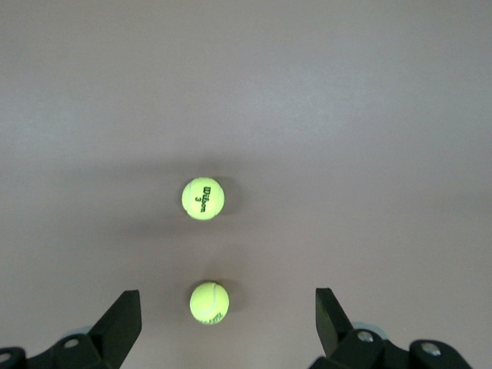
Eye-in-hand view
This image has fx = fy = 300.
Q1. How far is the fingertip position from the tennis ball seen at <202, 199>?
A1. approx. 0.300 m

